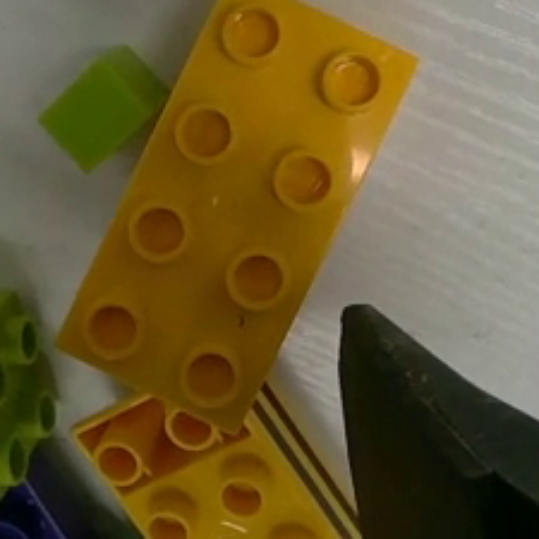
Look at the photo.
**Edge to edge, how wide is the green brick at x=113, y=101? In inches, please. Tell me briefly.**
0.5 inches, roughly.

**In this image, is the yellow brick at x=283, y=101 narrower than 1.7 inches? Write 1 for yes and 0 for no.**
1

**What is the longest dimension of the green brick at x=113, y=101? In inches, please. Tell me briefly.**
It's about 0.8 inches long.

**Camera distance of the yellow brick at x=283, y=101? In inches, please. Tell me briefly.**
It's 5.6 inches away.

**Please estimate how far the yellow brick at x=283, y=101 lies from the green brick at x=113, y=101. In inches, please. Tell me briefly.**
Roughly 1.2 inches in a straight line.

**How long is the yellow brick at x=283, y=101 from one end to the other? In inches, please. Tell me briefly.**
Looks like 2.5 inches.

